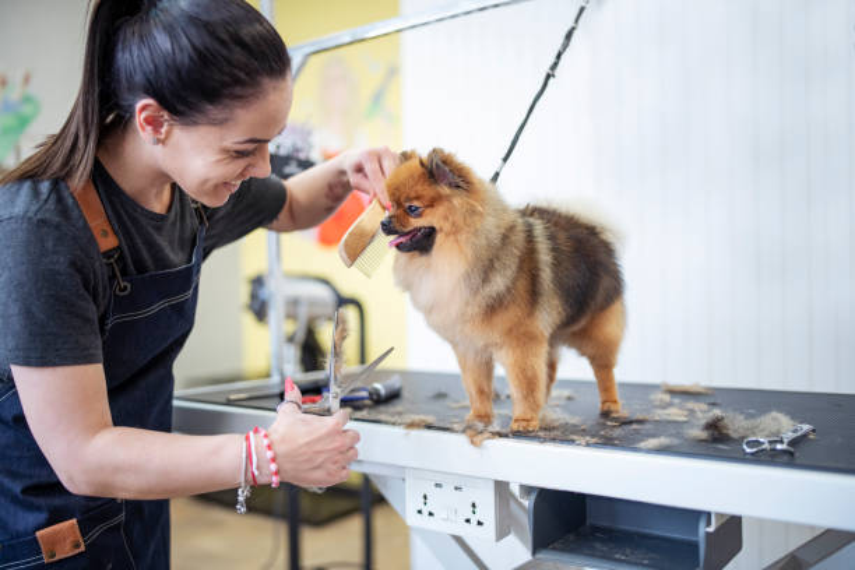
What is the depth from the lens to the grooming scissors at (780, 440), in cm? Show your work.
Edges: (743, 450), (815, 431)
True span across the line of sight ≈ 9.4 cm
Span in the image = √((815 - 743)² + (450 - 431)²) = 74 px
Focal length ≈ 670 px
Depth = focal length · true span / span in the image = 670 · 9.4 / 74 = 85.1 cm
